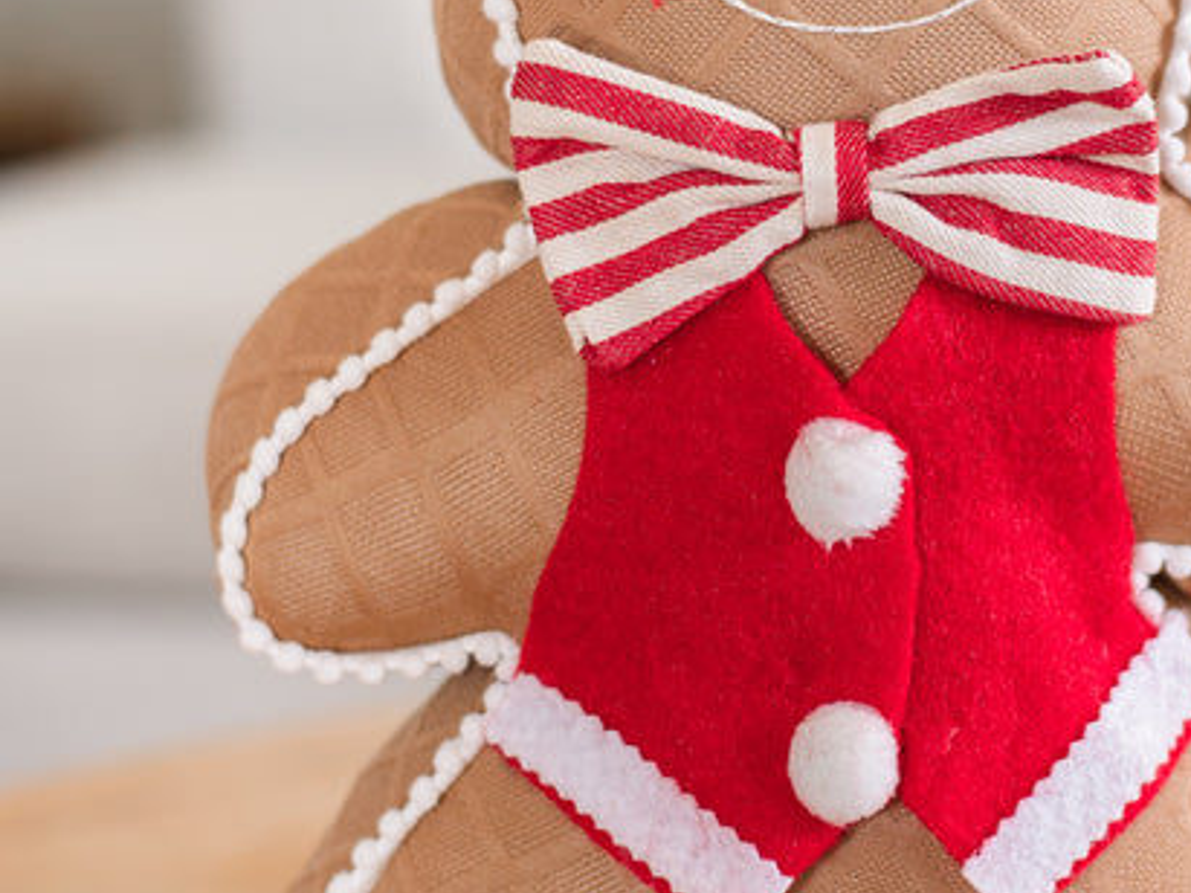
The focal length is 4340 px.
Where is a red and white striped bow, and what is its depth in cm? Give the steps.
Position in the image: (769, 187)
Edge pixels: (520, 187), (1157, 187)
Size in pixels = 1157 - 520 = 637 px
Real size ≈ 10.8 cm
Distance = focal length * real size / size in pixels = 4340 * 10.8 / 637 = 73.6 cm
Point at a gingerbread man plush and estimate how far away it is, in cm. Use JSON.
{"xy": [778, 360], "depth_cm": 73.4}
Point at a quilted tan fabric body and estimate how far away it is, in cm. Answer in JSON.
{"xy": [479, 459], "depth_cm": 74.4}
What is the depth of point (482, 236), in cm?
76.3
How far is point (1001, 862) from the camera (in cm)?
73.1
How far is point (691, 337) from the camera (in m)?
0.740
